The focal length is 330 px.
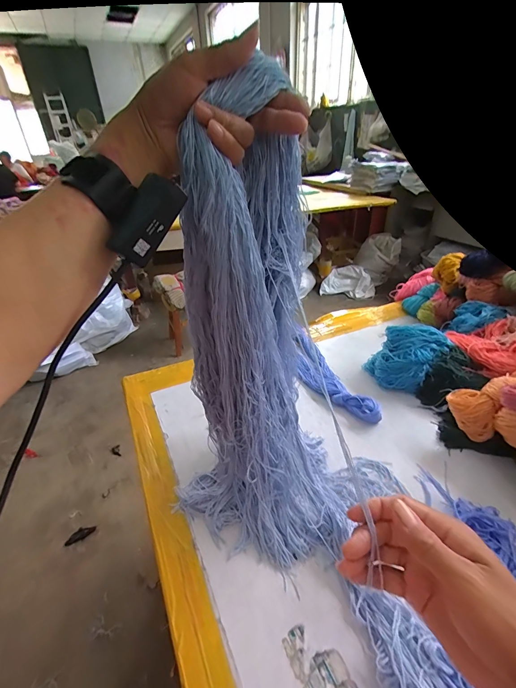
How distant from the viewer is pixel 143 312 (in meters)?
2.307

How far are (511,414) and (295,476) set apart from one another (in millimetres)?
326

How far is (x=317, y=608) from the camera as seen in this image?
358 mm

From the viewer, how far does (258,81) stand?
277mm

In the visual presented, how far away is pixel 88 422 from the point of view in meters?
1.593

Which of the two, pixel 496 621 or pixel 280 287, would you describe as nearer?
pixel 496 621

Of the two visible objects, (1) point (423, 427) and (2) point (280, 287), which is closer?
(2) point (280, 287)

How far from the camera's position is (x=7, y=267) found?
22.7 cm

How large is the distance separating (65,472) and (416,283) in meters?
1.488

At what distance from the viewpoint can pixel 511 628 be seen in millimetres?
191

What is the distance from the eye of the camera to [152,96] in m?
0.270

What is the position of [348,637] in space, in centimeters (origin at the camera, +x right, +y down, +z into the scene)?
(9.3, 30.2, 33.7)

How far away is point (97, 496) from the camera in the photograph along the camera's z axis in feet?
3.949

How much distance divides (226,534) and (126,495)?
927 mm

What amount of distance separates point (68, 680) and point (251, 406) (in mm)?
967

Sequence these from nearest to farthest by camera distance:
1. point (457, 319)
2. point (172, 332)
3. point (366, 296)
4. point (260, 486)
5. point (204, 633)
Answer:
point (204, 633)
point (260, 486)
point (457, 319)
point (172, 332)
point (366, 296)

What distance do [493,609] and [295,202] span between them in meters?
0.367

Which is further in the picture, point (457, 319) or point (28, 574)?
point (28, 574)

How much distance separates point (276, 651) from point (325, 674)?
0.165 feet

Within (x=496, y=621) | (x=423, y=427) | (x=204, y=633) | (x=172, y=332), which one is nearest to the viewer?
(x=496, y=621)

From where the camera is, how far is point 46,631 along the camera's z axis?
35.18 inches

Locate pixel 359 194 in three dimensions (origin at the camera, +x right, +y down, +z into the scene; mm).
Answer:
(815, -1200, 2625)

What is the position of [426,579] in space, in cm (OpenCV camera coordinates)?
(13.1, 18.3, 25.5)
